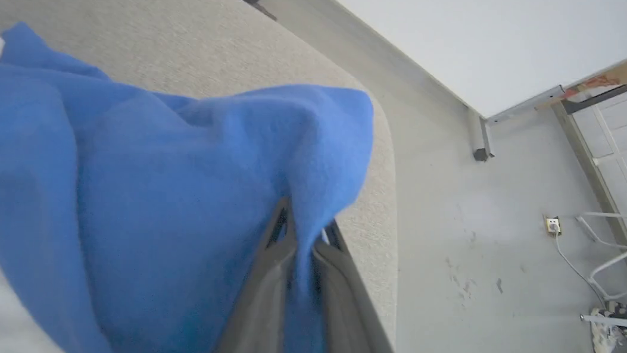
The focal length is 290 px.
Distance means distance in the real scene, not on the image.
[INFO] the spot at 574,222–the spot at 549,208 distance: 34.3 cm
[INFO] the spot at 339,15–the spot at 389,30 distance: 18.1 cm
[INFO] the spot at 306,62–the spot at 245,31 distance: 7.8 cm
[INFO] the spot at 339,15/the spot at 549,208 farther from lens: the spot at 549,208
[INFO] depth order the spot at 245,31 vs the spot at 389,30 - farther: the spot at 389,30
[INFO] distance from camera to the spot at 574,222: 180.7 cm
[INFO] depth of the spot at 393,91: 113.9 cm
